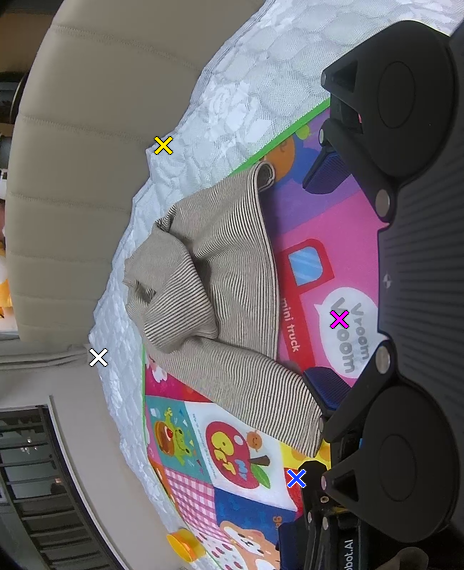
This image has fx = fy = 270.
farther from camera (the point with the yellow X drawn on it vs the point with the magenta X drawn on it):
the point with the yellow X drawn on it
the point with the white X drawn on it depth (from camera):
34.8 in
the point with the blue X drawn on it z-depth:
10.9 in
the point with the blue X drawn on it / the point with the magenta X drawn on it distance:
8.8 in
